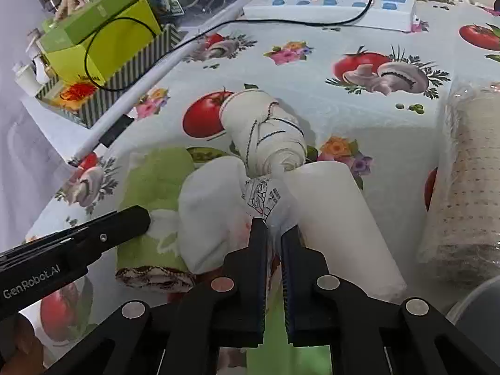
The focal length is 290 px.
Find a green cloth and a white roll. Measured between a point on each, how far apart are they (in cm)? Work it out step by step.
Green cloth: at (154, 184), depth ≈ 20.4 cm
White roll: at (267, 135), depth ≈ 18.5 cm
Gap in the image plane ≈ 9.3 cm
Depth gap = 20.4 - 18.5 = 1.9 cm
Distance = sqrt(gap in the image plane^2 + depth gap^2) = sqrt(9.3^2 + 1.9^2) = 9.5 cm
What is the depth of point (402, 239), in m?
0.160
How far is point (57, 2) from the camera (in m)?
0.573
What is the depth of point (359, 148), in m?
0.212
